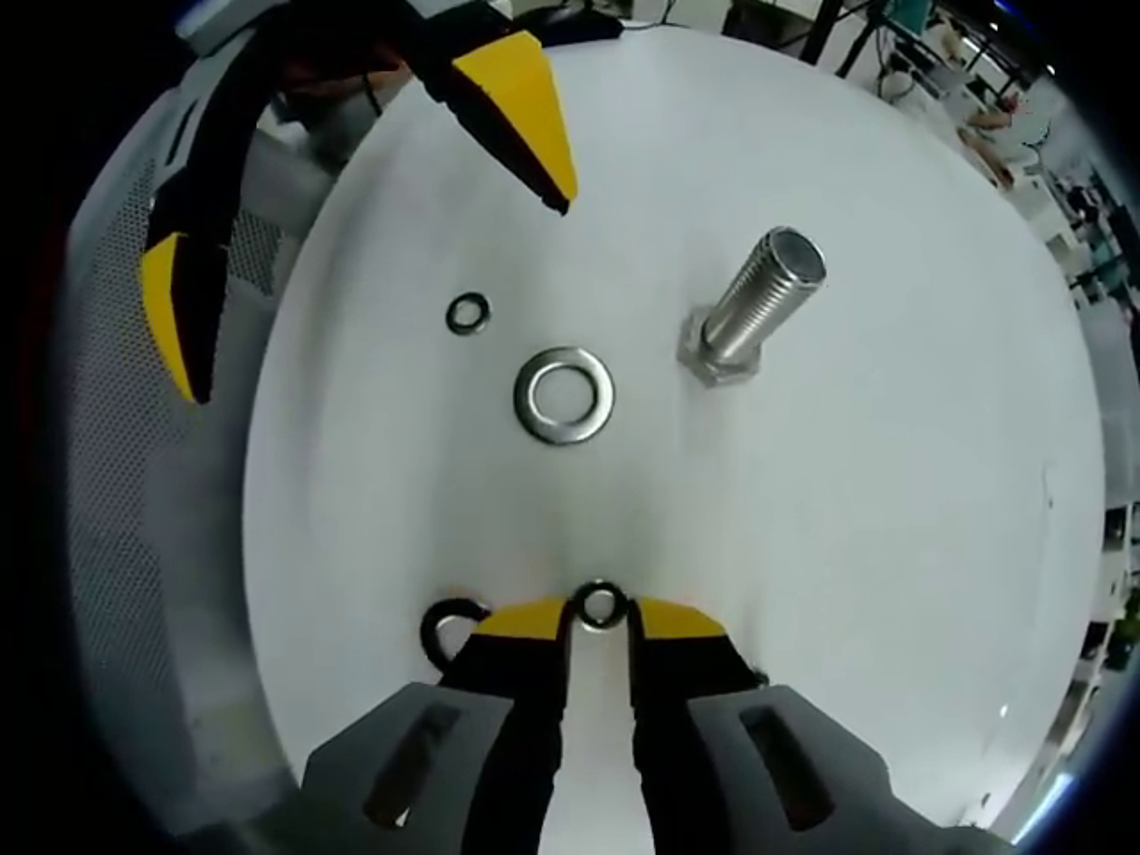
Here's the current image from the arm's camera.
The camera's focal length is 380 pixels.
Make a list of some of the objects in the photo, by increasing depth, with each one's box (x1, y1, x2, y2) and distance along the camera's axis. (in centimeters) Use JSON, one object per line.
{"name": "silver metal bolt", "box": [679, 226, 826, 387], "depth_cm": 11.6}
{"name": "small black ring", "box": [419, 597, 492, 672], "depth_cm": 12.1}
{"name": "silver flat washer", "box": [513, 346, 615, 445], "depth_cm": 13.2}

